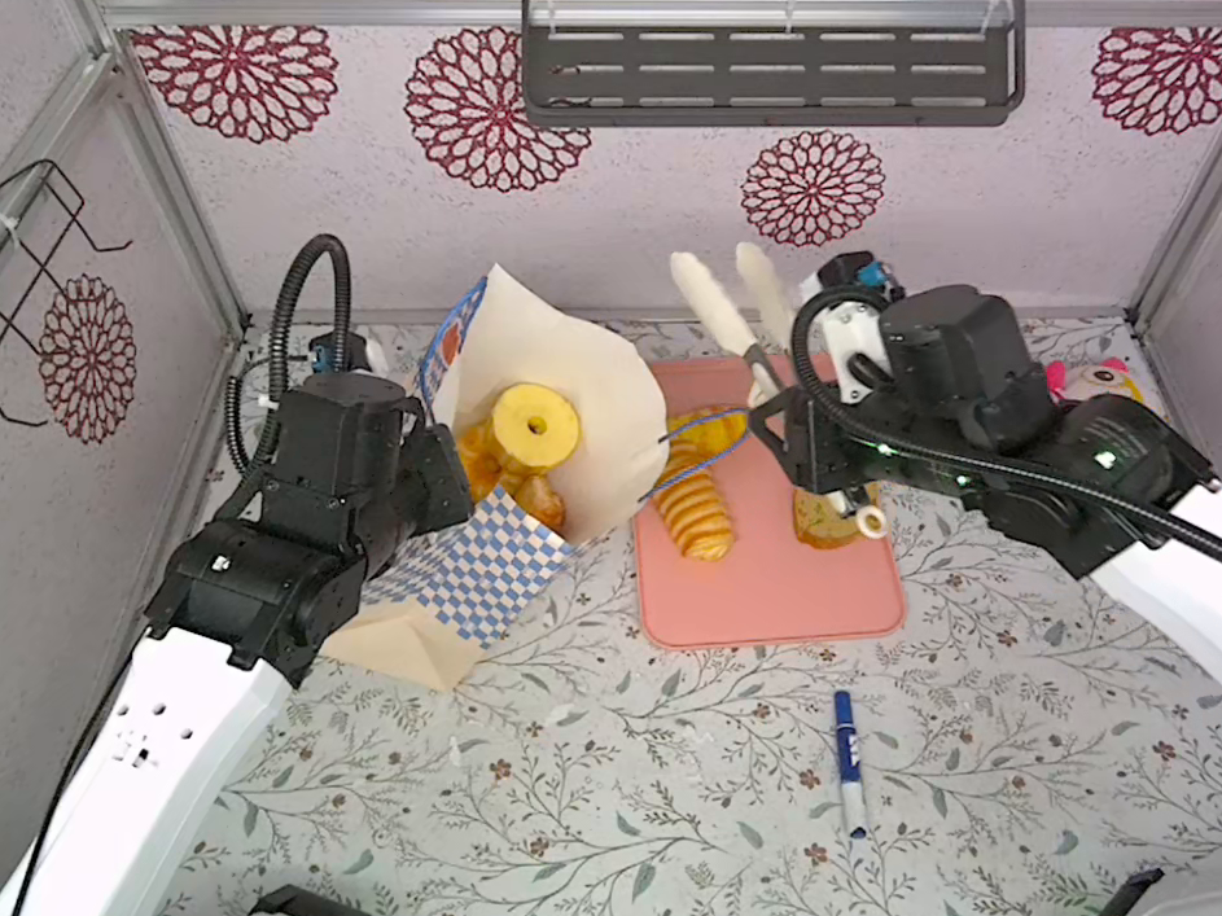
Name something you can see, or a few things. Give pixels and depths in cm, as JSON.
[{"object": "black wire rack", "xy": [17, 233], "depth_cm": 80.1}]
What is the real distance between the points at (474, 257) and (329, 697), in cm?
56.0
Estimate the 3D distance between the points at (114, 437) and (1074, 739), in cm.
100.6
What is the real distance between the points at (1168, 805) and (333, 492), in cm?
77.9
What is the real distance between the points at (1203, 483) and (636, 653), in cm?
59.5
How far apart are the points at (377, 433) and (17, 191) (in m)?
0.518
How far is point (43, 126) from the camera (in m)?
0.884
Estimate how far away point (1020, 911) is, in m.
0.803
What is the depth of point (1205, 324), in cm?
118.9
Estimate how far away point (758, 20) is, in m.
0.948
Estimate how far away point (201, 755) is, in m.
0.443
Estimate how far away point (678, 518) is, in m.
1.005
